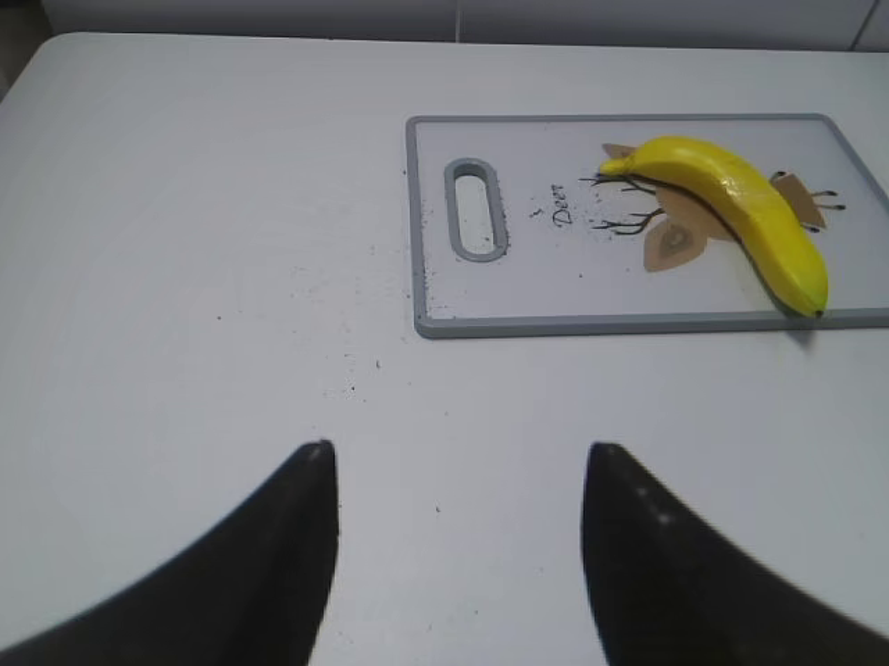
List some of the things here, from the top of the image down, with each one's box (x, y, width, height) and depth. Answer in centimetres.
gray cutting board: [407, 114, 482, 223]; 46.1 cm
yellow banana: [599, 136, 229, 180]; 45.4 cm

